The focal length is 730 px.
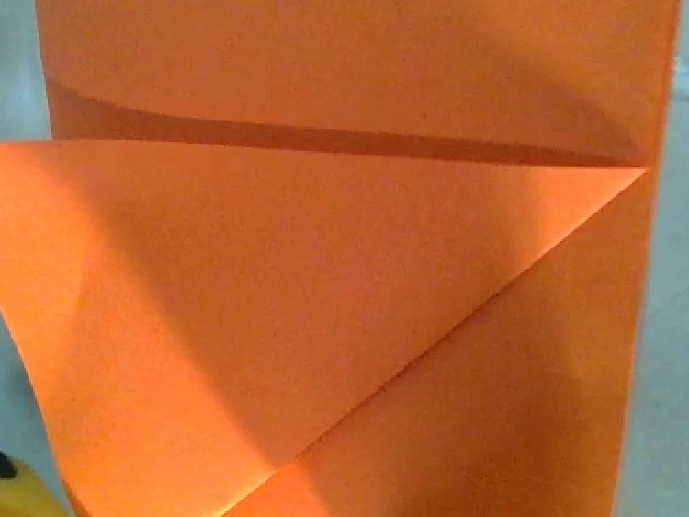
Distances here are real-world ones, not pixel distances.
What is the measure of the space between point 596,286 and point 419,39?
0.094 feet

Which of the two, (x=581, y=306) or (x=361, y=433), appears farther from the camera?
(x=361, y=433)

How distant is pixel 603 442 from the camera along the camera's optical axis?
0.066m

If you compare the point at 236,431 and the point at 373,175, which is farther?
the point at 236,431

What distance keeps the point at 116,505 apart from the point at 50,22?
0.262 ft

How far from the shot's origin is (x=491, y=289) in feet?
0.230

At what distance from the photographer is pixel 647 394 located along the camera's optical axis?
0.062m

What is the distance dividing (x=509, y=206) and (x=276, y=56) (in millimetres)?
34

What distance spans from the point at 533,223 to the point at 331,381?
0.034 metres

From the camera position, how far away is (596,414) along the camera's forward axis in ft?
0.215

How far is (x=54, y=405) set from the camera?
0.406ft

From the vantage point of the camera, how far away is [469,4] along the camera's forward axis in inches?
2.61

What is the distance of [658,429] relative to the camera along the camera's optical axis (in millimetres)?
62

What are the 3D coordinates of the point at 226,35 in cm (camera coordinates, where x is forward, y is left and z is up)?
(8.9, 1.4, 2.6)

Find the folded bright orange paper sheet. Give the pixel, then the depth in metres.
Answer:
(333,293), 0.084 metres

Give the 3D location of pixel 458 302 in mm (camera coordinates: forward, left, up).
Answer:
(73, -12, -5)

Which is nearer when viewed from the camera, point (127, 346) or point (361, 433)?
point (361, 433)

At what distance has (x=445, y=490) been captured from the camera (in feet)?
0.261
